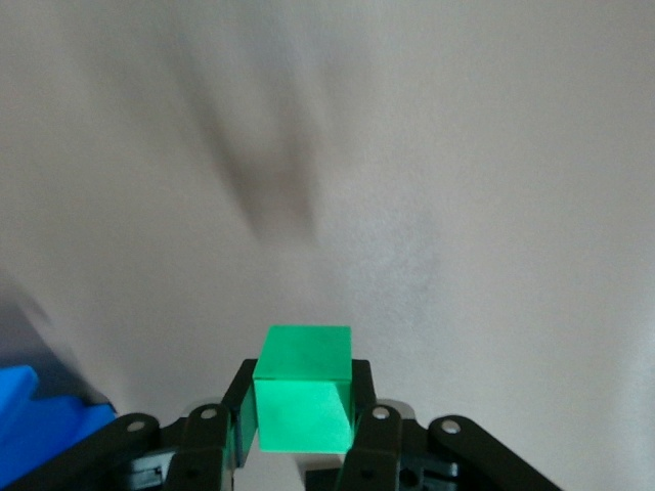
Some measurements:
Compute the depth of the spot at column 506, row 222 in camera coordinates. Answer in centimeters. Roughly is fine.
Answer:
approx. 23 centimeters
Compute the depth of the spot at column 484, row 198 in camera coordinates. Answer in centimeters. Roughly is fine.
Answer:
approx. 23 centimeters
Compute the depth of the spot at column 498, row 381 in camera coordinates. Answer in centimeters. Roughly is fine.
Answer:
approx. 29 centimeters
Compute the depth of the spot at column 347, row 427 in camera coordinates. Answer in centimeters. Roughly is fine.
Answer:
approx. 14 centimeters
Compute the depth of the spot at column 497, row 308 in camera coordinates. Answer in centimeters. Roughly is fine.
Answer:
approx. 26 centimeters
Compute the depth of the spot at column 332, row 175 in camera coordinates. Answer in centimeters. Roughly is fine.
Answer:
approx. 22 centimeters
